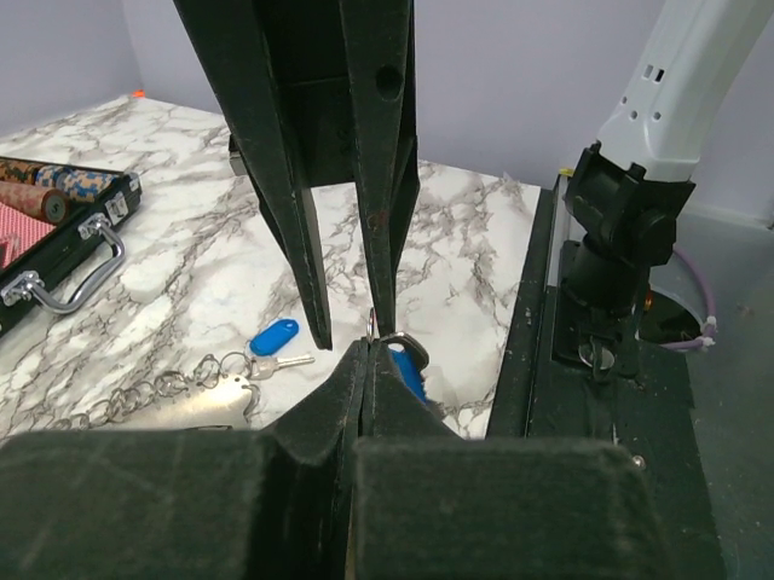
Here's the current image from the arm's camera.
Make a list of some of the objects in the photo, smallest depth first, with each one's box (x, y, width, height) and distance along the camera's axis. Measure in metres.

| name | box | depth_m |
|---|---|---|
| metal chain | [46, 352, 208, 78] | 0.360 |
| silver key | [252, 354, 64, 27] | 0.368 |
| blue key tag | [249, 319, 50, 37] | 0.384 |
| black case | [0, 164, 141, 174] | 0.409 |
| patterned fabric roll | [0, 203, 54, 65] | 0.425 |
| patterned fabric roll | [0, 181, 69, 44] | 0.452 |
| patterned fabric roll | [62, 169, 54, 33] | 0.479 |
| patterned fabric roll | [0, 158, 44, 27] | 0.480 |
| patterned fabric roll | [34, 164, 37, 26] | 0.481 |

